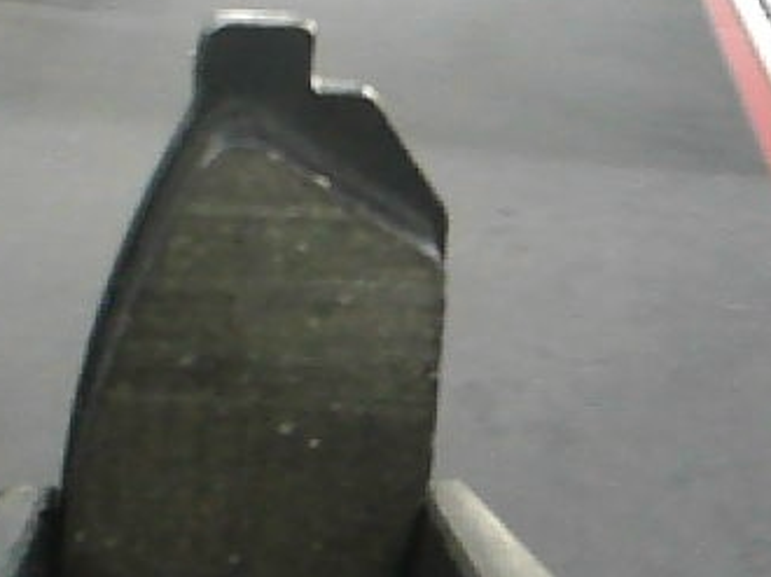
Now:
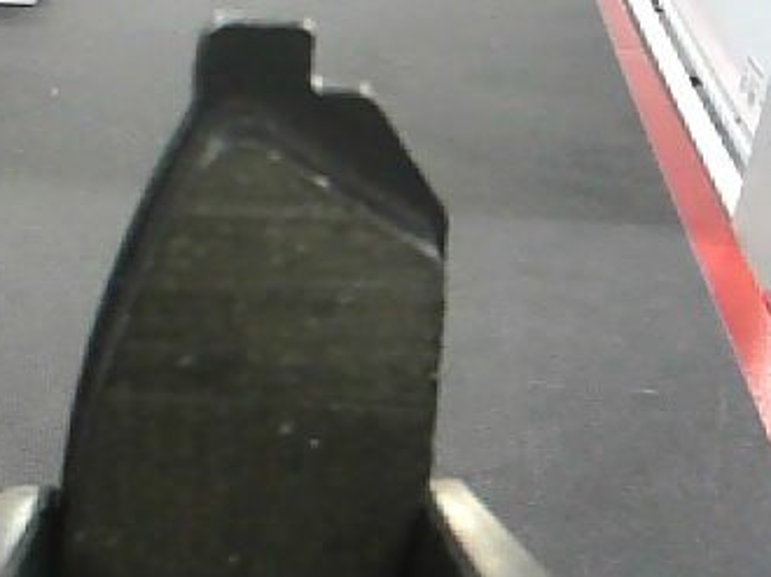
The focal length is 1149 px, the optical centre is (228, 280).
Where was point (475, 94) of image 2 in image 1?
[580, 64]
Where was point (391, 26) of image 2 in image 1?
[499, 4]
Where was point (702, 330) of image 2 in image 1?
out of view
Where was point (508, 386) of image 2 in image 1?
[612, 299]
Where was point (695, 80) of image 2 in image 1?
out of view
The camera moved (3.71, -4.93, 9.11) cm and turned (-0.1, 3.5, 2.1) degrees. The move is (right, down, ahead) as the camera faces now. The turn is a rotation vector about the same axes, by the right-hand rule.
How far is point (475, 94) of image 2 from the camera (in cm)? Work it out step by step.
Same point in image 1: (580, 64)
Lens distortion: small
Corrected for the turn = (580, 64) rotated by (0.1, -3.5, -2.1) degrees = (497, 54)
Disparity in y = 54 − 94 = -40 px
Pixels from centre = 54 − 280 = -226 px
Depth = (focal length × move down − pixels from centre × move ahead) ÷ disparity = (1149 × (-4.93) − (-226) × 9.11) ÷ (-40) = (-5664.57 − (-2058.86)) ÷ (-40) = -3605.71 ÷ (-40) = 90.1 cm
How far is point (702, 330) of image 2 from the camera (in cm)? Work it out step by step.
Same point in image 1: out of view, so can't triangulate
Depth by eye ≈ 60.4 cm
